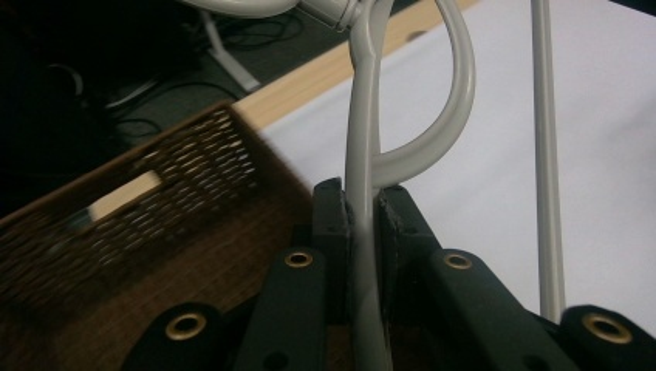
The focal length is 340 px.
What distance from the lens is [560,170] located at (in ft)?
1.221

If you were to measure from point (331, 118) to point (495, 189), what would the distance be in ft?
0.722

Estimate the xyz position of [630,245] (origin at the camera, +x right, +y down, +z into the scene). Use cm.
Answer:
(29.1, 5.7, 32.1)

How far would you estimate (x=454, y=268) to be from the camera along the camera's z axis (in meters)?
0.067

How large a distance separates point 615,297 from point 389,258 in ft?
1.101

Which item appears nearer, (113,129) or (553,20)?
(553,20)

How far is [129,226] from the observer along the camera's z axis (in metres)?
0.332

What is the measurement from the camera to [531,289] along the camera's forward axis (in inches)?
12.13

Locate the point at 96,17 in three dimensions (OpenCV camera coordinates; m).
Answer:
(-0.863, -0.627, 1.241)

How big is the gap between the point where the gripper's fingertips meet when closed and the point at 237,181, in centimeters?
28.8

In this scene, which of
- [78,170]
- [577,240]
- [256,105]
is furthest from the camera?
[78,170]

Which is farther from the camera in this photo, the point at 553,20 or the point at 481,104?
the point at 553,20

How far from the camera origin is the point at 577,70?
454 millimetres

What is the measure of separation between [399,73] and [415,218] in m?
0.448

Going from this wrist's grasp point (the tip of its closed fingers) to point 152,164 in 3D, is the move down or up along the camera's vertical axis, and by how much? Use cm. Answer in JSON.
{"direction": "up", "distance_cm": 2.7}

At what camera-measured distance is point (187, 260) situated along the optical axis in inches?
14.12

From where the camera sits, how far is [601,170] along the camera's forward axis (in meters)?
0.367

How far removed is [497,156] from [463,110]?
32.1cm

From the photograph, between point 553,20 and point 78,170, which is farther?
point 78,170

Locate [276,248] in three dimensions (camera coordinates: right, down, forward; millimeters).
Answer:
(-55, 66, 356)

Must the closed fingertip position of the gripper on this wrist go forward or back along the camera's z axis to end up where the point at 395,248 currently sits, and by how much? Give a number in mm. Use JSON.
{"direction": "back", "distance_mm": 38}

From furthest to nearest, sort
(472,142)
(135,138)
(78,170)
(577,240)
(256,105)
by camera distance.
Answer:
(135,138)
(78,170)
(256,105)
(472,142)
(577,240)

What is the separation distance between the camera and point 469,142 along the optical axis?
16.03 inches

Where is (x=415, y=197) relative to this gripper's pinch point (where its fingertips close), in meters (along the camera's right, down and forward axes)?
(0.087, 0.005, 0.261)

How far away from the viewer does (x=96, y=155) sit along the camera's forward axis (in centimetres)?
126.2

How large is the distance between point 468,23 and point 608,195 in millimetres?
333

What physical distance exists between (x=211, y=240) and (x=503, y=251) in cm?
30.5
